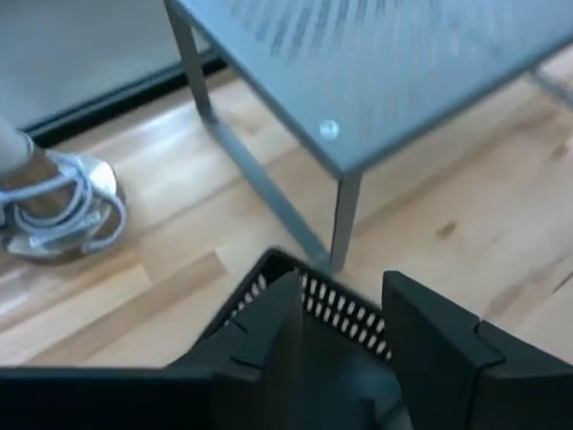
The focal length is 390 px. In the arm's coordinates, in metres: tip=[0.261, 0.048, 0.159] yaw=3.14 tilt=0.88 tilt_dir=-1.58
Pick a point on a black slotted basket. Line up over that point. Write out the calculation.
Black slotted basket: pixel (348, 380)
Where the gripper would land: (323, 378)
Gap right in the picture ≈ 0.017 m
Gap up in the picture ≈ -0.002 m
Picture right, in the arm's axes = (cos(yaw), sin(yaw)) = (cos(3.14), sin(3.14)) = (-1.000, 0.002)
Picture up, in the arm's axes = (-sin(yaw), cos(yaw)) = (-0.002, -1.000)
Move = gap right × picture right + gap up × picture up = 0.017 × (-1.000, 0.002) + (-0.002) × (-0.002, -1.000) = (-0.017, 0.002) m
New position = tip + move = (0.261, 0.048) + (-0.017, 0.002) = (0.244, 0.050) m
Distance to move = √((-0.017)² + 0.002²) = 0.017 m
Lined up to begin with (within 0.02 m)? 0.017 < 0.02, so yes
